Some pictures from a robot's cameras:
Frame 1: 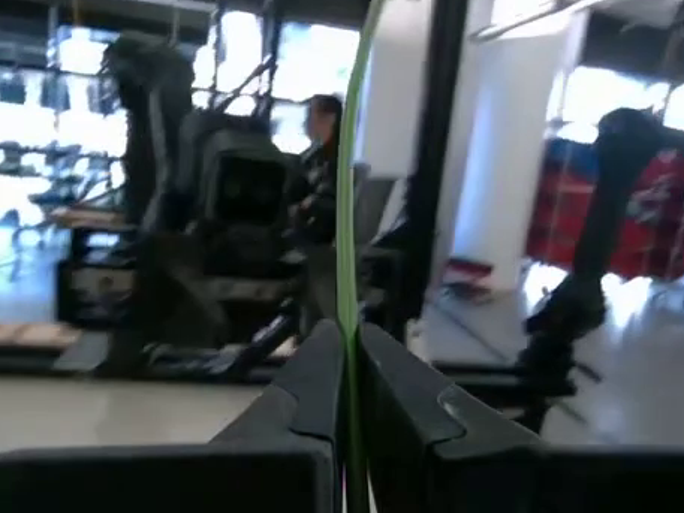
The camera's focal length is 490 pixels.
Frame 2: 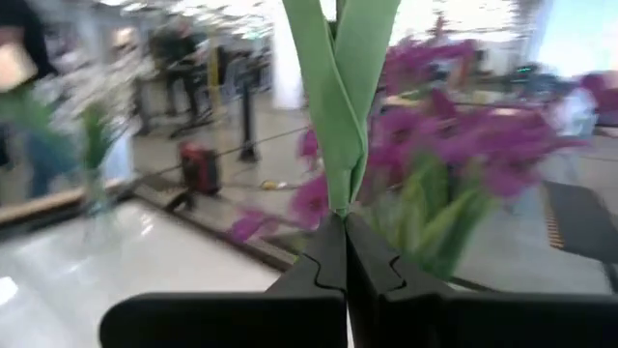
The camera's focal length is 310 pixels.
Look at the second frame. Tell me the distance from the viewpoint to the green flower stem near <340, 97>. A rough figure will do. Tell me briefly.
0.10 m.
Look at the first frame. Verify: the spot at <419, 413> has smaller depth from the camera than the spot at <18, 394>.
yes
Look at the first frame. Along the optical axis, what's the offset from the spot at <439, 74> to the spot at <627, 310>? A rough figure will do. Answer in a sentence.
It's 4.18 m deeper.
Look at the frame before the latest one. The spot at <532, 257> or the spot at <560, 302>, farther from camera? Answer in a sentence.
The spot at <532, 257> lies farther out.
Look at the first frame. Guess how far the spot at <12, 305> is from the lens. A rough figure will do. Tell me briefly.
Approximately 2.92 m.
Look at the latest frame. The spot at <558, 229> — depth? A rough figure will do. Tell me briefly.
About 2.37 m from the camera.
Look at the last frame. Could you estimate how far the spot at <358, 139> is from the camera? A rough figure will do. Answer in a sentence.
It's 0.11 m away.
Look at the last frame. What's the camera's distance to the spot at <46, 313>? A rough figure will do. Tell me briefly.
Looks like 0.40 m.
